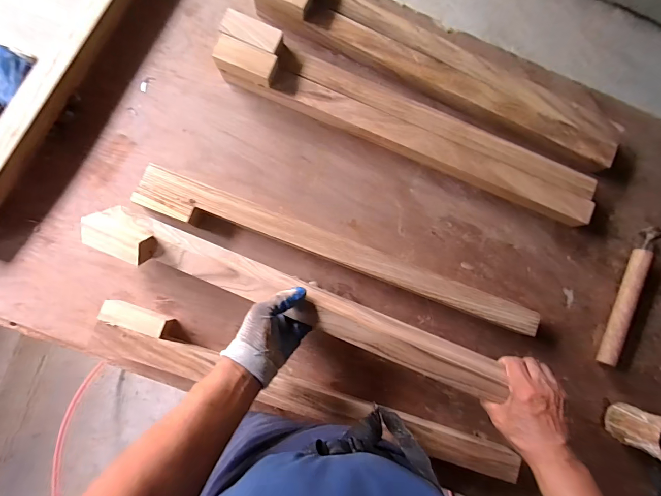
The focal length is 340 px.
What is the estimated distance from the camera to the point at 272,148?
2.120 feet

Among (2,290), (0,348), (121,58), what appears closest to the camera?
(2,290)

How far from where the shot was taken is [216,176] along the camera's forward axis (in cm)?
63.0

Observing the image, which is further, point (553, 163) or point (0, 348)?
point (0, 348)

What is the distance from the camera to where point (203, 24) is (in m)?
0.67

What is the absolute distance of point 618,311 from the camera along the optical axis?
66.1cm

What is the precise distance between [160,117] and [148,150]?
0.220ft

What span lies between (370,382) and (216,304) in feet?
1.03

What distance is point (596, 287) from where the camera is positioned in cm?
68.2

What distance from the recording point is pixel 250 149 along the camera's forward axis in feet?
2.11

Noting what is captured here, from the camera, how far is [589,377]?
2.141 feet

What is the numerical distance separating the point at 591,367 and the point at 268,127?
776 mm

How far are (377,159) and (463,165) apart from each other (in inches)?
6.28

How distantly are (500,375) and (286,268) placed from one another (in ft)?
1.25

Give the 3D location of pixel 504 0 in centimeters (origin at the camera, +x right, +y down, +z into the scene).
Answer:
(89.8, -127.1, 174.6)

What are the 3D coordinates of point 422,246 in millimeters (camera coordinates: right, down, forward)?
(178, -3, 654)

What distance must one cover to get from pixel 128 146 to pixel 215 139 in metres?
0.16

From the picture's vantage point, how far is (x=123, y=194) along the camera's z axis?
0.62 meters

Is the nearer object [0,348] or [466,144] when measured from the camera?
[466,144]

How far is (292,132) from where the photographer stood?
651mm

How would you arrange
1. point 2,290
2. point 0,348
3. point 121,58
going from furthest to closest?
point 0,348 > point 121,58 > point 2,290

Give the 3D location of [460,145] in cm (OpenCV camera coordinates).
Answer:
(24.0, -18.9, 62.6)
